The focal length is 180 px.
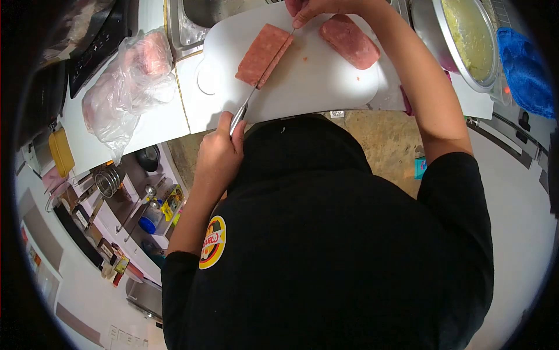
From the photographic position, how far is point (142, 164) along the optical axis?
113.3 cm

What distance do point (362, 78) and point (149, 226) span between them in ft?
4.64

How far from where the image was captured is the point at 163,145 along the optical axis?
1187 millimetres

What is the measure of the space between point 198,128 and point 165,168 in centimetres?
125.8

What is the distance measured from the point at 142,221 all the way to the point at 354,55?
1.37m

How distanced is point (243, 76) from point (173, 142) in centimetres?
136.1

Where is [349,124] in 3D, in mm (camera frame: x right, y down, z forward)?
(443, -338, 1191)

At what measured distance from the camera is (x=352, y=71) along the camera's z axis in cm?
24.9

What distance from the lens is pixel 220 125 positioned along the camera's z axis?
0.814 ft

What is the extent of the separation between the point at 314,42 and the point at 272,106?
0.13 metres

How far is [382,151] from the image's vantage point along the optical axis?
130.7 centimetres

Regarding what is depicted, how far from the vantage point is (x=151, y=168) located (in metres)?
1.14

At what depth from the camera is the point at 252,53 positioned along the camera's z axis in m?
0.20

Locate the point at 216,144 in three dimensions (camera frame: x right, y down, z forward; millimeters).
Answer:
(-101, -38, 241)

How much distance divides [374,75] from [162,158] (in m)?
1.50

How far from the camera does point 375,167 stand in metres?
1.38

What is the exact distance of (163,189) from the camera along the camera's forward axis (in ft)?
3.99

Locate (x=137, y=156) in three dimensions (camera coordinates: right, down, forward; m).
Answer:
(-1.246, -0.128, 1.100)
